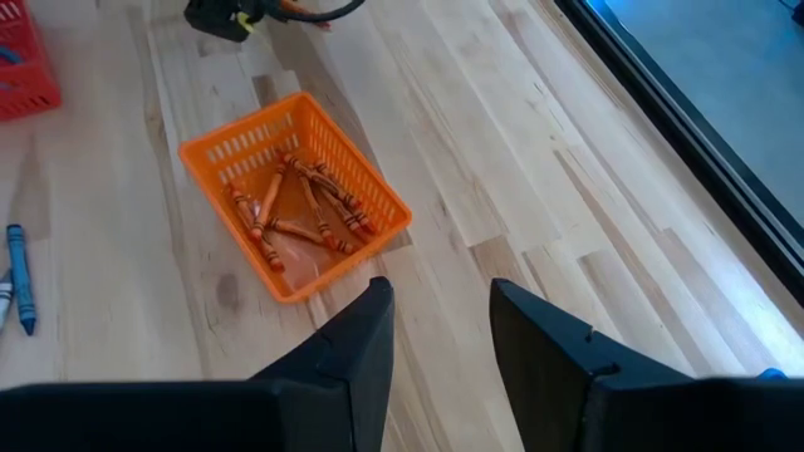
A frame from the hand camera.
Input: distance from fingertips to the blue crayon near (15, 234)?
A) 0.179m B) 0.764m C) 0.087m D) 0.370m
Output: D
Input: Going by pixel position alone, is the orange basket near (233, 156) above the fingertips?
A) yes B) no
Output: A
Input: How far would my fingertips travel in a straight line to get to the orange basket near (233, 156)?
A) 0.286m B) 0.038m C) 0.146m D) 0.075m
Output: A
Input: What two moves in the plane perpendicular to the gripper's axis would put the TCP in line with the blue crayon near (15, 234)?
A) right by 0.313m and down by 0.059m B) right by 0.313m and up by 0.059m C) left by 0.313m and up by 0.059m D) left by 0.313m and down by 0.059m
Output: D
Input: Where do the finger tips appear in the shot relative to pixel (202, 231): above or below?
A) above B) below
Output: B
